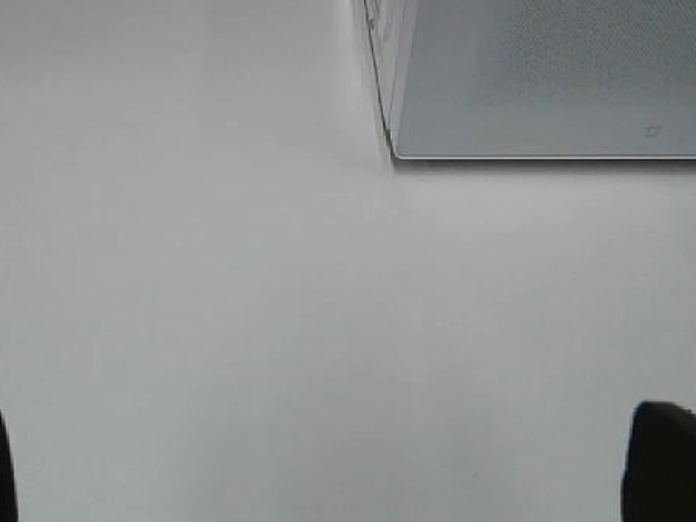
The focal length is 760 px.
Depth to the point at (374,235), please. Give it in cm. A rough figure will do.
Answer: 48
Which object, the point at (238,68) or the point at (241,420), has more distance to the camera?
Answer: point at (238,68)
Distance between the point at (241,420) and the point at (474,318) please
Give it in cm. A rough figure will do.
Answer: 15
